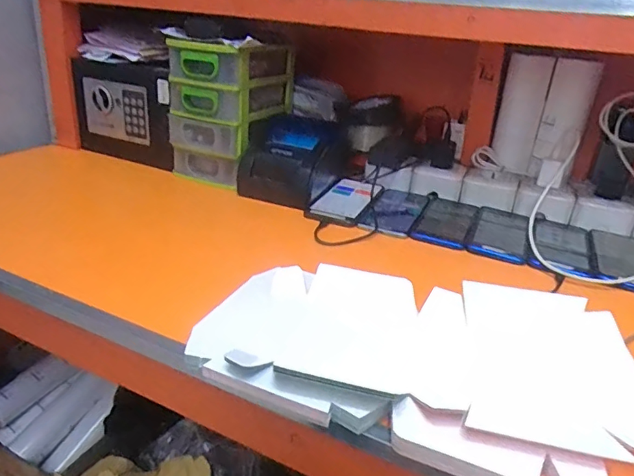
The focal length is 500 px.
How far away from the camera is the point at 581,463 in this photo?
0.332 m

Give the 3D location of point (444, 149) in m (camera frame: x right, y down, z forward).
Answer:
(0.215, -0.149, 0.841)

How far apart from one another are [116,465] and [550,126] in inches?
36.61

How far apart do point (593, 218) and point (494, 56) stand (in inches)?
11.94

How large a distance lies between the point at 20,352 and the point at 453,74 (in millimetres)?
1022

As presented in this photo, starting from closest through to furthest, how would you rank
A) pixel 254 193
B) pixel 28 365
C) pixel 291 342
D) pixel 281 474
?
1. pixel 291 342
2. pixel 254 193
3. pixel 281 474
4. pixel 28 365

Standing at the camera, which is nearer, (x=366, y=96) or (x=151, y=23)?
(x=151, y=23)

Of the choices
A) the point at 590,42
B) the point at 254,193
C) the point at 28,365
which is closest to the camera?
the point at 590,42

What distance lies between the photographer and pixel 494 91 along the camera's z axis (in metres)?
0.845

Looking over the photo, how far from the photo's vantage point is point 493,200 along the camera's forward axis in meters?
0.804

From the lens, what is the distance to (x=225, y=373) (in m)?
0.392

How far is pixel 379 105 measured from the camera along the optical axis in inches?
37.87

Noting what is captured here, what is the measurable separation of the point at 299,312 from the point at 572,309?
0.822 feet

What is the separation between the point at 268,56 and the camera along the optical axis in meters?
0.797

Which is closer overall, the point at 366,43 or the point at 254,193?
the point at 254,193

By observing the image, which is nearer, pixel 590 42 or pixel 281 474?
pixel 590 42

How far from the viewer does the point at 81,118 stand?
38.04 inches

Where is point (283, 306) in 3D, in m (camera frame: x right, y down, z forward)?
(-0.034, 0.068, 0.495)

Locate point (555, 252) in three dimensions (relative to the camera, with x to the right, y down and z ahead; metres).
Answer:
(0.313, 0.019, 0.658)

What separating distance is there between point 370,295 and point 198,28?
1.743 feet

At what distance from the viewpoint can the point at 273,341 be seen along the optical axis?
1.553 feet

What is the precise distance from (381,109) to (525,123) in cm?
26.1

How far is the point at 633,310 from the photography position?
562 mm
